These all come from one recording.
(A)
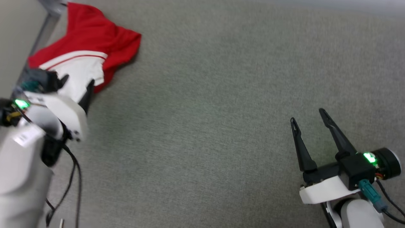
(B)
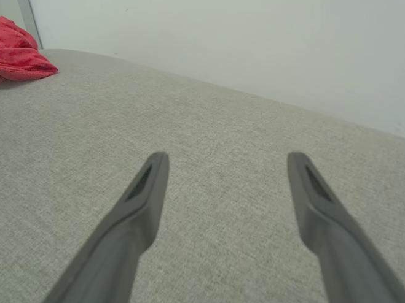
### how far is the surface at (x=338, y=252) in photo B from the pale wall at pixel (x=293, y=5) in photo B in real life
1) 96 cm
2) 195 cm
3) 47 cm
3

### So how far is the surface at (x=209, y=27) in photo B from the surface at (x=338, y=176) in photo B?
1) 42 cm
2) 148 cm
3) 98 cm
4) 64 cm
1

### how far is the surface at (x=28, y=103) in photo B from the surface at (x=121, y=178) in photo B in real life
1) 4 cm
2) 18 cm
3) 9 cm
2

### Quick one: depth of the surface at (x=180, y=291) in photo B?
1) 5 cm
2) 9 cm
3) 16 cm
3

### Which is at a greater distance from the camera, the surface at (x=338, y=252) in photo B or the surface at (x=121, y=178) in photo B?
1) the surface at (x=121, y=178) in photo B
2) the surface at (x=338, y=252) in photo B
1

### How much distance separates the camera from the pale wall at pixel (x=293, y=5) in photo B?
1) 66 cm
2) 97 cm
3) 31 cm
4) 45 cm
4

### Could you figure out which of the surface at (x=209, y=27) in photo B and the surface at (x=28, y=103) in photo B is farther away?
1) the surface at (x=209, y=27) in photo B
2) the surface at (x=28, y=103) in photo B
1

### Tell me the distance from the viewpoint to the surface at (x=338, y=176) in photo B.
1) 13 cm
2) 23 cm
2

